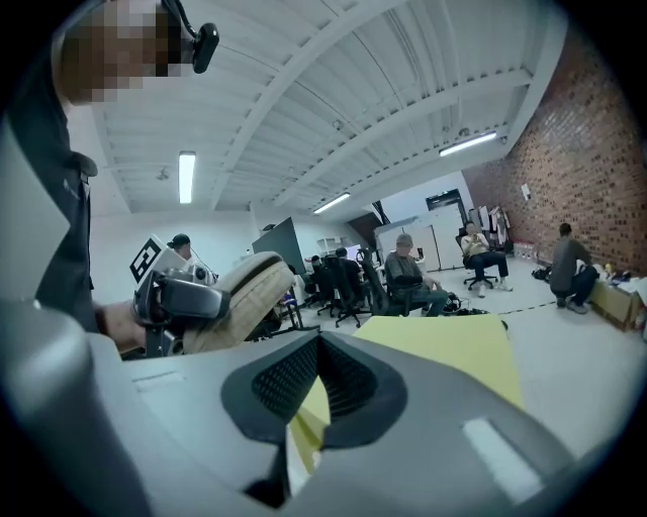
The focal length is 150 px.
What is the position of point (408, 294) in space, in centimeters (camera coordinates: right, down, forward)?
(90.2, 39.6, 144.5)

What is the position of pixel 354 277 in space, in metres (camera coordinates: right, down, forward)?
(0.501, 0.327, 2.366)

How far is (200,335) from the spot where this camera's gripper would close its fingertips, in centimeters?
11.0

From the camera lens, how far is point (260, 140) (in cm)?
176.6

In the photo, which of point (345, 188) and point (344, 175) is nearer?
point (344, 175)

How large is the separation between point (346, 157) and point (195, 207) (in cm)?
324.0

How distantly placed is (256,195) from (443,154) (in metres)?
3.984

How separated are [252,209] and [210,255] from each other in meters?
1.475

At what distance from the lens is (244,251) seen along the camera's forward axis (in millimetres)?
3221

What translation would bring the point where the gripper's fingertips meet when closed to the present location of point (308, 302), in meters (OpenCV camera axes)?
(-0.364, 1.178, 3.864)

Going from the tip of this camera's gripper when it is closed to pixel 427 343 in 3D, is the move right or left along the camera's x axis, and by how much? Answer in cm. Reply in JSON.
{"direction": "right", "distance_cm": 37.8}

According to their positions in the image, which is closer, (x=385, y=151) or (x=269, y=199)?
(x=385, y=151)

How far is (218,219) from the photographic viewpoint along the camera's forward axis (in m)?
2.975

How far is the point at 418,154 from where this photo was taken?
8.926 feet

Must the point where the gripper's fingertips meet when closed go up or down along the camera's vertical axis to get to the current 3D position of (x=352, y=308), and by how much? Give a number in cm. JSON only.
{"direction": "down", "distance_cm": 81.2}

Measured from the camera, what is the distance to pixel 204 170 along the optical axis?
1.885 meters

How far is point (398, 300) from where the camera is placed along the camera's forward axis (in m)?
1.561

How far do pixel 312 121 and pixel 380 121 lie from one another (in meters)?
1.013

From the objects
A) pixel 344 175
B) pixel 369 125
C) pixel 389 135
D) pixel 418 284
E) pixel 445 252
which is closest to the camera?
pixel 418 284

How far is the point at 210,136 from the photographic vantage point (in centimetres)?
135.9

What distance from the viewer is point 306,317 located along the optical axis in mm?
3035

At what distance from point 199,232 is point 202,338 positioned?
354.9cm

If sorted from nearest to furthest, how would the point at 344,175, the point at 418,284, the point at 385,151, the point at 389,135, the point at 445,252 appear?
the point at 418,284 < the point at 389,135 < the point at 385,151 < the point at 344,175 < the point at 445,252

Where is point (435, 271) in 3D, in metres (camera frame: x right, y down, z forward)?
(3.468, 0.448, 4.063)

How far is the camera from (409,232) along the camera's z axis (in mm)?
4471

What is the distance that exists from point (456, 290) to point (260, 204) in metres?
4.698

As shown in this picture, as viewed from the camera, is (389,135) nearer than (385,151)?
Yes
